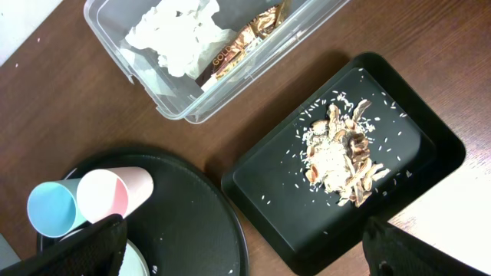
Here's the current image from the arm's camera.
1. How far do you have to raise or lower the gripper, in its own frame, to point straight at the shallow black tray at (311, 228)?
8.1 inches down relative to the gripper axis.
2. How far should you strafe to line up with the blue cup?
Approximately 10.8 inches left.
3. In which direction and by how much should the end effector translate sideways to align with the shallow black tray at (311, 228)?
From here, 3.9 inches right.
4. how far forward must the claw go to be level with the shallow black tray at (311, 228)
8.2 inches forward.
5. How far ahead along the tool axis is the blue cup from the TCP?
Approx. 8.0 inches.
